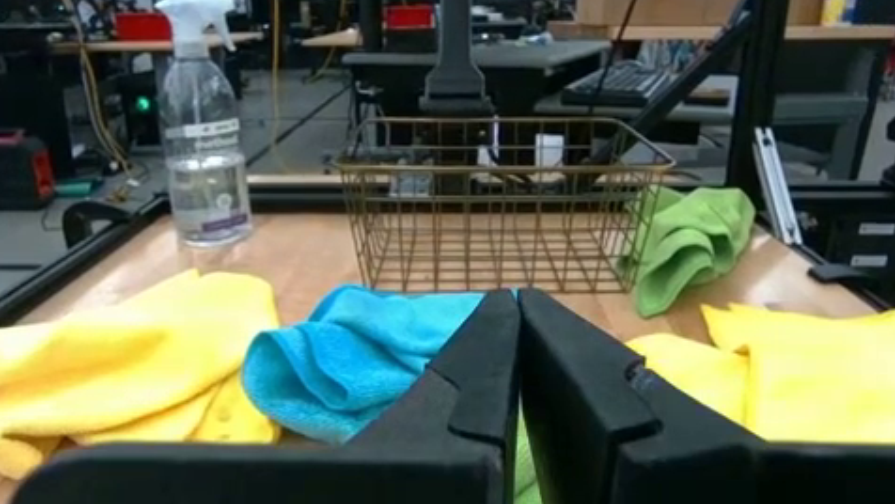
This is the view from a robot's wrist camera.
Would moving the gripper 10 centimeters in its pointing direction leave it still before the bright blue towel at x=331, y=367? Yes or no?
yes
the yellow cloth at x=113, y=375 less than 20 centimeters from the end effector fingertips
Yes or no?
no
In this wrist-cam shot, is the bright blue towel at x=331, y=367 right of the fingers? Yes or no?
no
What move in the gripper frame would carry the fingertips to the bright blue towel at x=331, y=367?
left: 8.6 centimeters, down: 14.7 centimeters and forward: 21.1 centimeters
